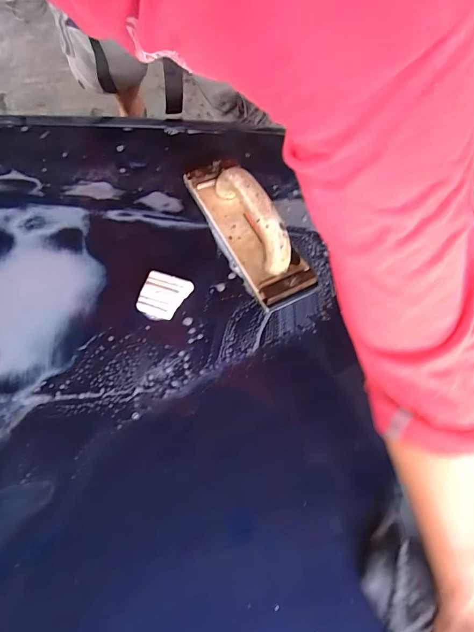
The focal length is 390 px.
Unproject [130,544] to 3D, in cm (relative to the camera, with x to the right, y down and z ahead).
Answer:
(-10.4, 22.3, 38.0)

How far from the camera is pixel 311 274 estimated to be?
0.487m

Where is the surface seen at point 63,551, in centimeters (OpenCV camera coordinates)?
(-16.7, 22.6, 37.5)

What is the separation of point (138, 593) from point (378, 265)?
1.200ft

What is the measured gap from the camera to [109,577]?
36.9cm

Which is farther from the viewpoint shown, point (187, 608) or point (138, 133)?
point (138, 133)

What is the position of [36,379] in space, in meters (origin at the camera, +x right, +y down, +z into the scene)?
(-0.217, 0.068, 0.422)

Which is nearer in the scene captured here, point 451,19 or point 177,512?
point 451,19

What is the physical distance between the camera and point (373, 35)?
6.09 inches

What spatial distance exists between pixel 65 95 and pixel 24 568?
2.467 meters

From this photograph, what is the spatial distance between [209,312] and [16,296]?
0.225m

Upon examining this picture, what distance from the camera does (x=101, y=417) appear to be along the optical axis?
0.416m

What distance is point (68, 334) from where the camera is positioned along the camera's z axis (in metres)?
0.443

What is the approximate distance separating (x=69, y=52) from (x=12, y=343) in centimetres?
66.7

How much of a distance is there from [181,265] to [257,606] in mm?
409

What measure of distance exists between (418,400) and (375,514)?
0.647 ft

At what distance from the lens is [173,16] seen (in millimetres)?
214

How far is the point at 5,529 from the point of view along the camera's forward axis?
376 millimetres

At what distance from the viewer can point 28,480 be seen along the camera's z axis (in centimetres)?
39.0

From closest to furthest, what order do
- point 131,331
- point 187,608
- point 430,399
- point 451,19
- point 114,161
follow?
point 451,19 → point 430,399 → point 187,608 → point 131,331 → point 114,161

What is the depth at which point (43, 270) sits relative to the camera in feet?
1.538

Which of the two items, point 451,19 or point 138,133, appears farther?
point 138,133

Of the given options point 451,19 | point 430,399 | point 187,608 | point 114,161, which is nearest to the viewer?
point 451,19
